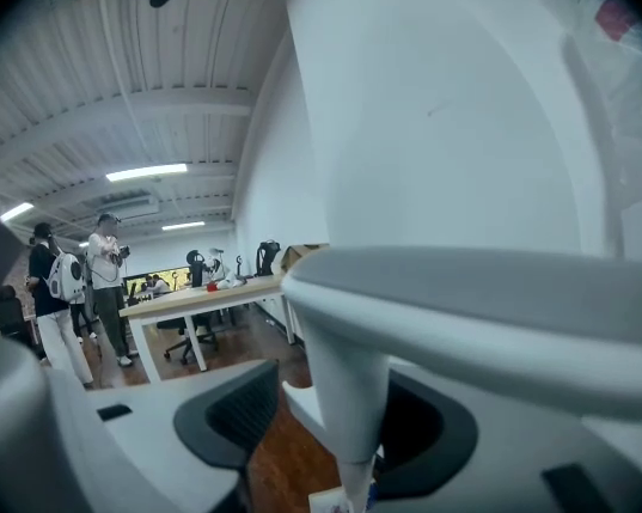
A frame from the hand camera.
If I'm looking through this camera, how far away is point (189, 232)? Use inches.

about 159.5in

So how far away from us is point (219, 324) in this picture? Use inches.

about 100.8in

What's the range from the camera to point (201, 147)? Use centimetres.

about 252.3cm

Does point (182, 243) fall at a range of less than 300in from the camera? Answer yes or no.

yes

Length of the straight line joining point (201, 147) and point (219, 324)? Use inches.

about 118.1in

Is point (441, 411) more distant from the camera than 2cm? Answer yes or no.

yes

